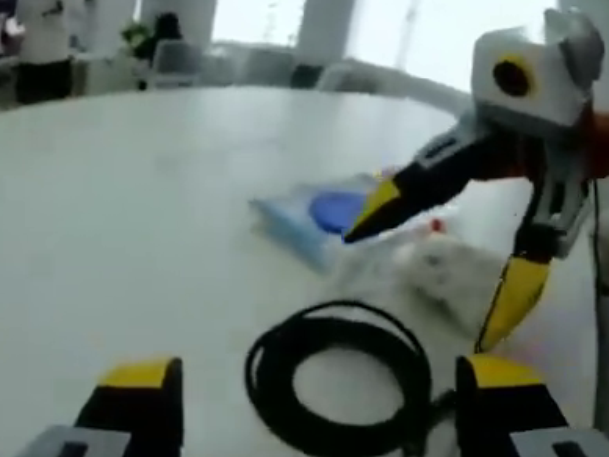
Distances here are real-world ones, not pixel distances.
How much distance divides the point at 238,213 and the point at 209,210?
3.2 cm

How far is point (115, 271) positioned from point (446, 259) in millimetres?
261

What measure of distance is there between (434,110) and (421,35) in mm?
1035

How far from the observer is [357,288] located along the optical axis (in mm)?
271

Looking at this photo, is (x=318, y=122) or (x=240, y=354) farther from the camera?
(x=318, y=122)

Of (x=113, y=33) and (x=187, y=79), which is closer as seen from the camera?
(x=187, y=79)

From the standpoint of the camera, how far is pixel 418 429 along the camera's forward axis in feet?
0.485

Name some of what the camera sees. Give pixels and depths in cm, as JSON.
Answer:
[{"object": "blue disc", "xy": [327, 210], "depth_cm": 36.1}]

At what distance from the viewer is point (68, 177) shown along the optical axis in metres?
0.345

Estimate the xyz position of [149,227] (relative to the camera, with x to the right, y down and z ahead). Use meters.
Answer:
(-0.147, 0.000, 0.292)

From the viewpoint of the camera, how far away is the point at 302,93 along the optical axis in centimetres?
127.8

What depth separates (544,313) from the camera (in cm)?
26.9

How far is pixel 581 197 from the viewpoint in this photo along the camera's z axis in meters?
0.137

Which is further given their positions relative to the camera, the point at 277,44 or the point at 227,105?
the point at 277,44

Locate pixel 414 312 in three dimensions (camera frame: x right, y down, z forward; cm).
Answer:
(8.9, 6.9, 25.5)

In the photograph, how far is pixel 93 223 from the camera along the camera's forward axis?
27.8 centimetres

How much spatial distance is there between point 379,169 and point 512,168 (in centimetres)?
36.7

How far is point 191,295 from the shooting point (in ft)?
0.755
